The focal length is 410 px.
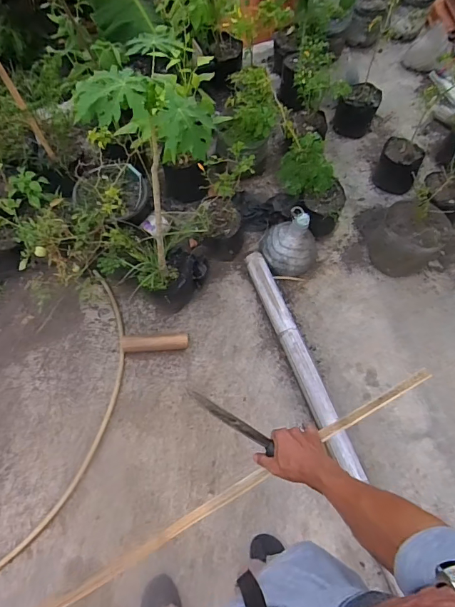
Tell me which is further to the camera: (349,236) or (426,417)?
(349,236)

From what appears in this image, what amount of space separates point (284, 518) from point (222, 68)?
78.49 inches

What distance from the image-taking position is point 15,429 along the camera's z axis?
4.611 feet

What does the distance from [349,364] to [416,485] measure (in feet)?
1.447

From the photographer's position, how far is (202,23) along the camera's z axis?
1.781m

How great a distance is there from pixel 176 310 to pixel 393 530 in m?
1.252

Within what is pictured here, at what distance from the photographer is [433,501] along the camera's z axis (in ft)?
4.107

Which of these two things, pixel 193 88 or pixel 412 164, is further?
pixel 412 164

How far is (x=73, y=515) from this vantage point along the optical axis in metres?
1.292

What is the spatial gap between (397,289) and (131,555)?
52.12 inches

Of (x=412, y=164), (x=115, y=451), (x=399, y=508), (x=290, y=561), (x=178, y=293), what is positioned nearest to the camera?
(x=399, y=508)

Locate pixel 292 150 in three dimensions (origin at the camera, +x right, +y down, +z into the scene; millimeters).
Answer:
(241, -564, 1502)

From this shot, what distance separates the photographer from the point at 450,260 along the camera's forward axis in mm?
1707

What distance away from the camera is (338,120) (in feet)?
6.439

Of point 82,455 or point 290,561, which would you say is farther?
point 82,455

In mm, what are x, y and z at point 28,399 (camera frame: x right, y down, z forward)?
(-710, 343, 1454)

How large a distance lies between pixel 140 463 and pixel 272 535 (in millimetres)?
473

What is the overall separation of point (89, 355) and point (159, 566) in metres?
0.734

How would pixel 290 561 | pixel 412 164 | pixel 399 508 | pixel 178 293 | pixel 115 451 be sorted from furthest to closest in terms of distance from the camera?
pixel 412 164 → pixel 178 293 → pixel 115 451 → pixel 290 561 → pixel 399 508

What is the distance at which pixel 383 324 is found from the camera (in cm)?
159.0

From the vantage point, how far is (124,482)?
133.1 cm

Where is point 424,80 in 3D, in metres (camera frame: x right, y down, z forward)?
(1.029, -1.163, 2.124)

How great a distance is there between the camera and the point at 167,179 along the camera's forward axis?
1785 millimetres
